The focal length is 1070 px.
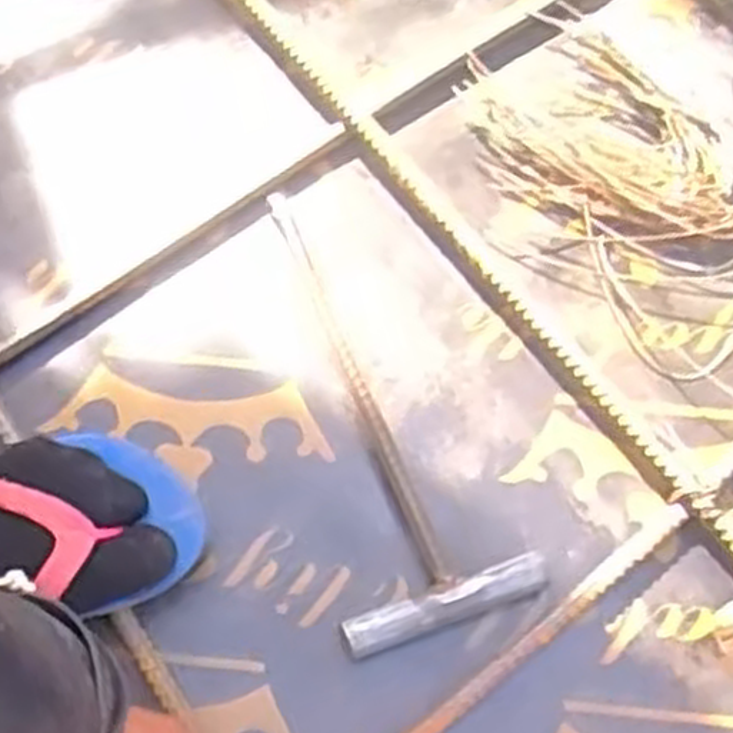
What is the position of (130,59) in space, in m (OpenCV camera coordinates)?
(-0.163, -0.212, 0.729)

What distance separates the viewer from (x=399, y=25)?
76.2 centimetres

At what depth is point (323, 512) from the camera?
2.029 feet

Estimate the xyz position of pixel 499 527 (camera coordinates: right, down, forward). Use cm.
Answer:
(7.5, 9.2, 62.5)

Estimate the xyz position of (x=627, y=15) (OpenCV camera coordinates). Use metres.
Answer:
(0.185, -0.250, 0.781)

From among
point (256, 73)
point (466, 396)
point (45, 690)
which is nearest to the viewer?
point (45, 690)

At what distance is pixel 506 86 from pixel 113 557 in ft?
1.37

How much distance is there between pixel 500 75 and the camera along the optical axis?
750 millimetres

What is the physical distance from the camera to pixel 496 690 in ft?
1.91

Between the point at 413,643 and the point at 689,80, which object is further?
the point at 689,80

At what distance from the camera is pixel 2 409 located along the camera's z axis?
23.84 inches

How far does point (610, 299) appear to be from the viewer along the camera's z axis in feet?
2.25

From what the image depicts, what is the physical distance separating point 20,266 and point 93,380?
0.09m

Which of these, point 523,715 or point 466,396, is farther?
point 466,396

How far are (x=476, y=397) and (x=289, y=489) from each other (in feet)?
0.41

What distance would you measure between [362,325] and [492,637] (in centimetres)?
20.0

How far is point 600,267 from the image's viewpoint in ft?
2.27

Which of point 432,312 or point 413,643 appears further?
point 432,312

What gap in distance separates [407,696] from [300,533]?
105 millimetres

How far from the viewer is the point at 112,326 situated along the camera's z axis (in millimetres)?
651

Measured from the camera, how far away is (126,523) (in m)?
0.56

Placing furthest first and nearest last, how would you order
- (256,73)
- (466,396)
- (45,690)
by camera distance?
(256,73), (466,396), (45,690)

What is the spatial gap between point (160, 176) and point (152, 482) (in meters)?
0.22
